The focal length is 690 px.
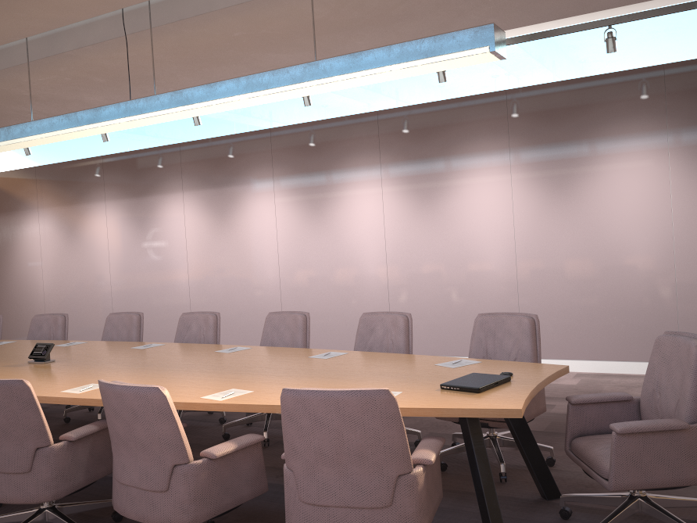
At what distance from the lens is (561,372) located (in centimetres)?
379

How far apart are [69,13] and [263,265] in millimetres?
5018

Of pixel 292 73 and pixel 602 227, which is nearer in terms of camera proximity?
pixel 292 73

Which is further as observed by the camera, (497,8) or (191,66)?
(191,66)

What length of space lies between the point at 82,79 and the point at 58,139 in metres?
1.27

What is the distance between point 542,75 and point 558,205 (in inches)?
58.7

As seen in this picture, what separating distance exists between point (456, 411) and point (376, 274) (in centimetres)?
529

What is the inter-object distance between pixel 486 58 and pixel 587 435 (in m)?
2.04

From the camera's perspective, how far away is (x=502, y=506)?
152 inches

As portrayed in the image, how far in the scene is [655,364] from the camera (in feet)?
11.7

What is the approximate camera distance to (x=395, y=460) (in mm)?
2710

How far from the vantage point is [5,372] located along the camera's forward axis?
191 inches

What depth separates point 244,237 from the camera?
365 inches

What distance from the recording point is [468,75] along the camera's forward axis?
26.2ft

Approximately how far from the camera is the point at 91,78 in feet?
20.0

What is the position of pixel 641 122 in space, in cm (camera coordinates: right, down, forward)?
(289, -137, 683)

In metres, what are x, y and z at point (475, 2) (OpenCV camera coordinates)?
(0.87, -1.77, 4.73)

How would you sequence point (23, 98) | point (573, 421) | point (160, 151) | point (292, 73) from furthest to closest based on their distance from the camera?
point (160, 151) > point (23, 98) > point (292, 73) > point (573, 421)

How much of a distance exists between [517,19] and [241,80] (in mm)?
2300

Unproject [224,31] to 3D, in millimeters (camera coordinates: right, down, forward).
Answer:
(-901, -1672, 5015)

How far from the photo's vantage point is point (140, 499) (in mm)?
3104

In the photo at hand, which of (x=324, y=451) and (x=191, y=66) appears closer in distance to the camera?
(x=324, y=451)

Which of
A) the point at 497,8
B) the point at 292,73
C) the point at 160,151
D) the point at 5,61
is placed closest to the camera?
the point at 292,73
